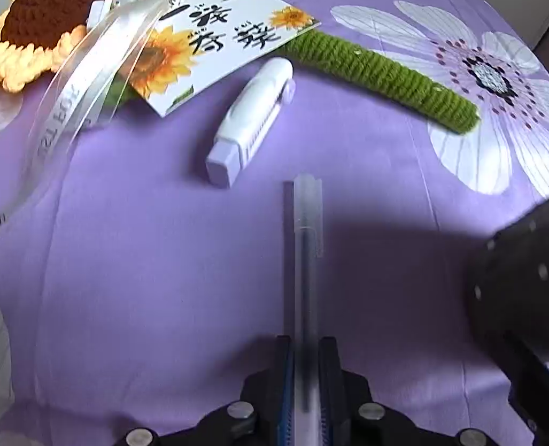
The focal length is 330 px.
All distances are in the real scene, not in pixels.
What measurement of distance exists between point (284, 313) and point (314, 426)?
0.157 feet

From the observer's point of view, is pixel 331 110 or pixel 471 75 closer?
pixel 331 110

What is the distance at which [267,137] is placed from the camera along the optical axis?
0.548 ft

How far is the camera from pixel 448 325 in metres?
0.125

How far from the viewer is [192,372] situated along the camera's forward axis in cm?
11.7

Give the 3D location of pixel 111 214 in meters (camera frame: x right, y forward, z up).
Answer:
(-0.080, 0.148, 0.006)

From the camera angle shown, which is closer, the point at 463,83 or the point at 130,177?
the point at 130,177

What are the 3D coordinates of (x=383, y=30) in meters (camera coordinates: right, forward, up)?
(0.081, 0.222, 0.159)

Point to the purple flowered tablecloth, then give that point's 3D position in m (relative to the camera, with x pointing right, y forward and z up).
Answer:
[148, 263], at (-0.056, 0.137, -0.016)

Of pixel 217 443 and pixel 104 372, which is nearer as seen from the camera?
pixel 217 443

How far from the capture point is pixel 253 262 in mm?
138

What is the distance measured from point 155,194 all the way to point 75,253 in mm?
50

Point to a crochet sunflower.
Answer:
(63, 12)

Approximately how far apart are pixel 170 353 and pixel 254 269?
0.162ft

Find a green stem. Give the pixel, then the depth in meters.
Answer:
(389, 70), 0.166 meters

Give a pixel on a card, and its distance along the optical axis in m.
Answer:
(213, 44), 0.163 m

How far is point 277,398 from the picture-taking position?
77mm

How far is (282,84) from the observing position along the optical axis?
0.160m

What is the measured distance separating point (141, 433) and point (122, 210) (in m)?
0.109

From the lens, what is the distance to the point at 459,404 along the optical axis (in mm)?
109

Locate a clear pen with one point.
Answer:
(307, 236)

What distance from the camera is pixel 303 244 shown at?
0.459ft
